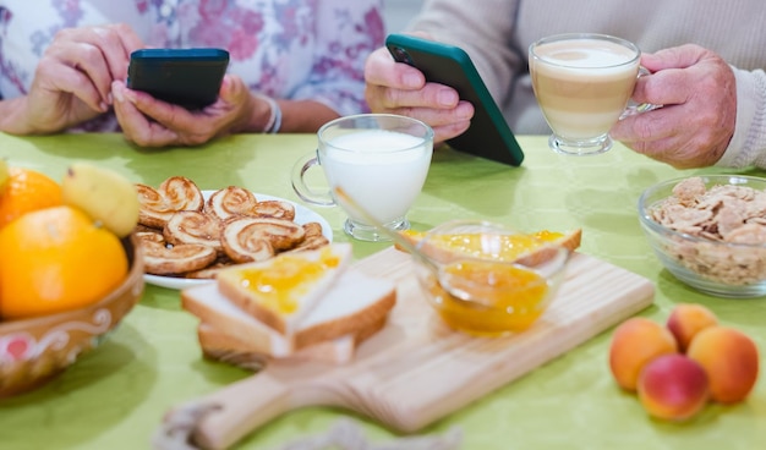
[INFO] the black smartphone at <468, 88> ↔ the glass of milk at <370, 168> distance: 6.9 inches.
[INFO] the white plate at <300, 220> z distance from camera: 45.5 inches.
[INFO] depth of the spoon in jar at <406, 246>: 38.9 inches.
[INFO] the glass of milk at <370, 168> or the slice of bread at <316, 327> farther away: The glass of milk.
[INFO] the black smartphone at <468, 88> camera depth: 49.9 inches.
[INFO] the spot at <308, 80> distance to camera: 65.8 inches.
[INFO] the spot at <395, 196> distance from viewpoint: 45.2 inches.
